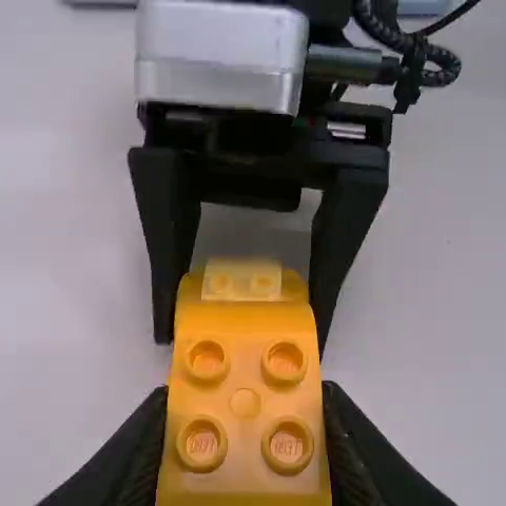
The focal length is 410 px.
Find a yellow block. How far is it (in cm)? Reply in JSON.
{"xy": [246, 424], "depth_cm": 8.1}
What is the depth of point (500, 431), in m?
0.170
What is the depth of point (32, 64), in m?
0.331
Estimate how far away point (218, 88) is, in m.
0.102
